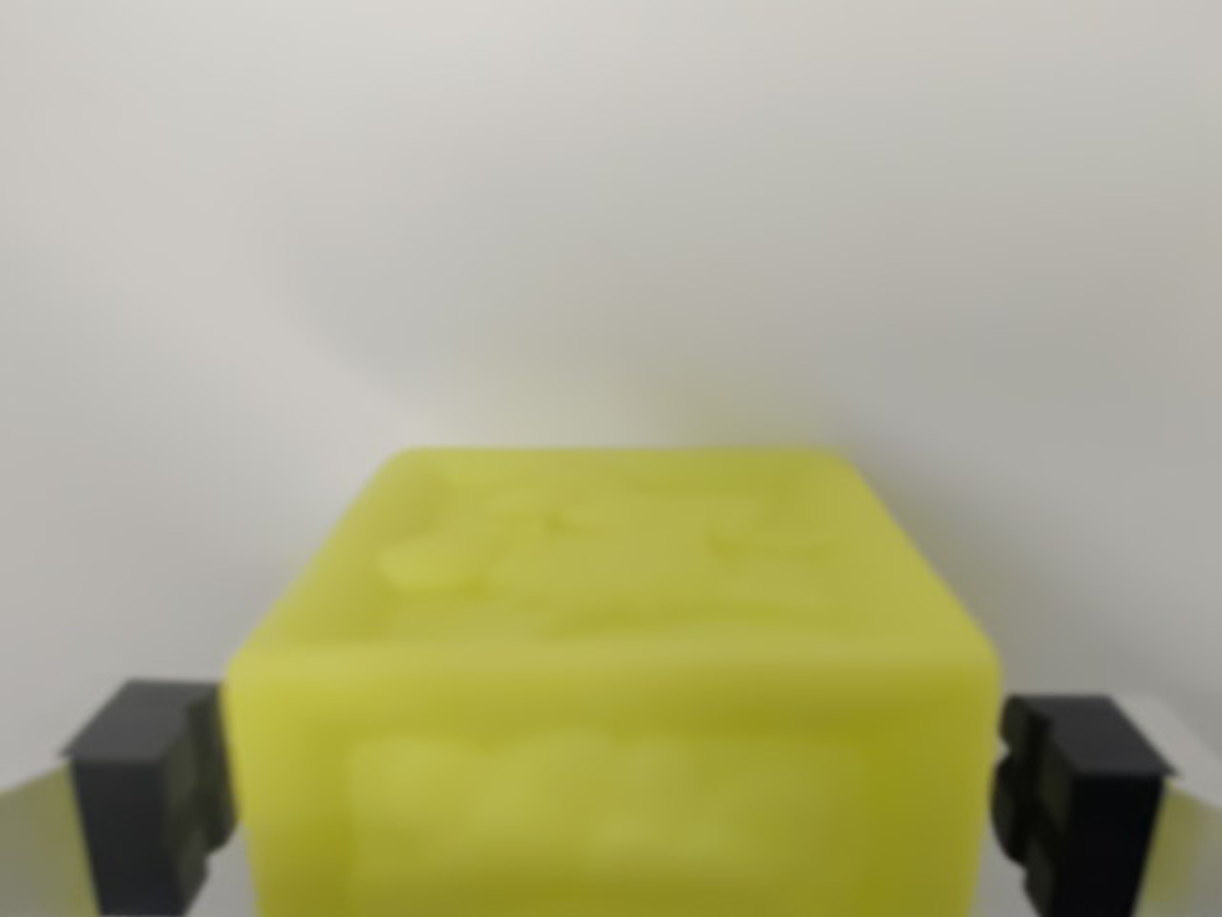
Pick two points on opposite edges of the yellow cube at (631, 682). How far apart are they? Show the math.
Real span ≈ 5.5 cm
Endpoints: (224, 682), (999, 682)
Span in pixels = 999 - 224 = 775 px
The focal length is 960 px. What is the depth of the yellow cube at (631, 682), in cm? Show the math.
Distance = focal length * real span / span in pixels = 960 * 5.5 / 775 = 6.8 cm
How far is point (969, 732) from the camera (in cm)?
7.1
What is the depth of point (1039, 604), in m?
0.124
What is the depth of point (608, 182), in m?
0.108
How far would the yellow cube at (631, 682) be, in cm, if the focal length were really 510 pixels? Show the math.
Distance = focal length * real span / span in pixels = 510 * 5.5 / 775 = 3.6 cm
